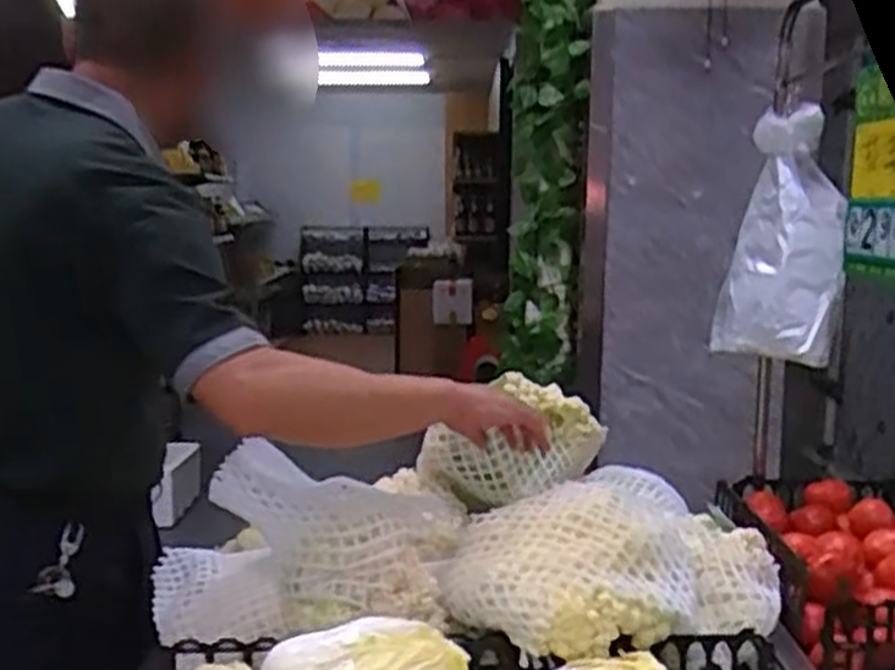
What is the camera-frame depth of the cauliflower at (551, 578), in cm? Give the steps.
Edge pixels: (437, 579), (695, 579)
True size parallel to the image plane ≈ 27.5 cm
Apparent size = 695 − 437 = 258 px
Focal length ≈ 930 px
Distance from the camera = focal length × true size ÷ apparent size = 930 × 27.5 ÷ 258 = 99.1 cm
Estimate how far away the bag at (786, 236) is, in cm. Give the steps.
Edge pixels: (815, 103), (765, 357)
True size parallel to the image plane ≈ 37.9 cm
Apparent size = √((815 − 765)² + (357 − 103)²) = 259 px
Distance from the camera = focal length × true size ÷ apparent size = 930 × 37.9 ÷ 259 = 136.1 cm
